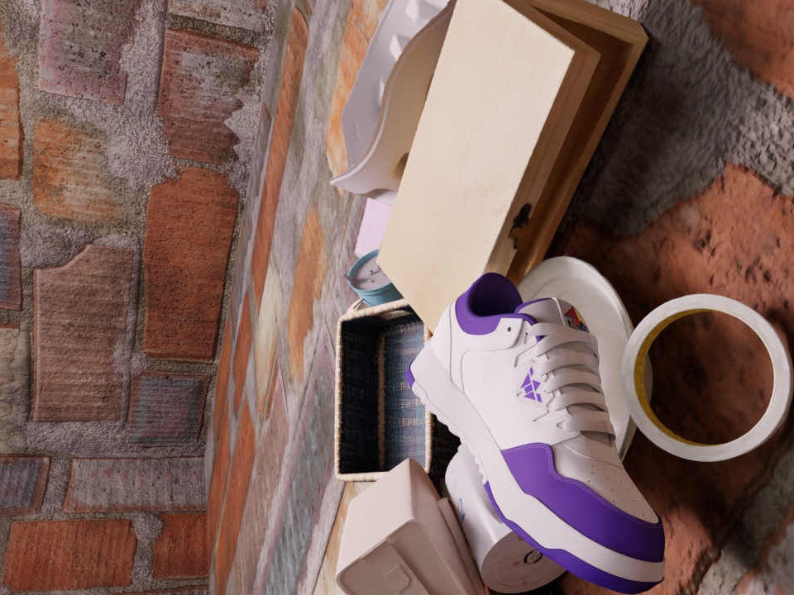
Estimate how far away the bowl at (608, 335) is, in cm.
55.3
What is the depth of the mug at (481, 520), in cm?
60.6
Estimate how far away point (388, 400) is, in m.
0.790
